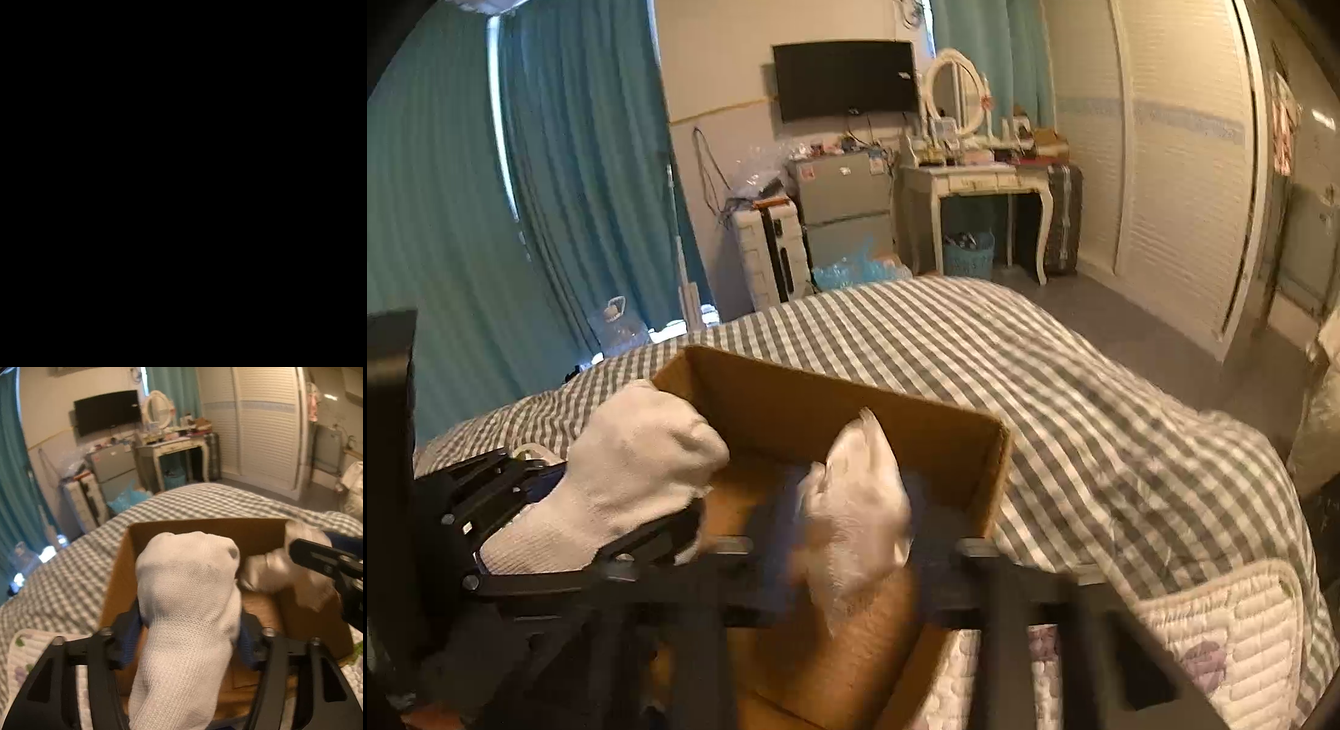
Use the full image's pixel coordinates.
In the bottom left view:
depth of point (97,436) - 134 centimeters
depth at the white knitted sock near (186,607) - 8 centimeters
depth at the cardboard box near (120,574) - 17 centimeters
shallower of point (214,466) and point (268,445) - point (268,445)
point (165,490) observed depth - 184 centimeters
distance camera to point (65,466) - 117 centimeters
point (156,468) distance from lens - 162 centimeters
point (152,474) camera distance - 173 centimeters
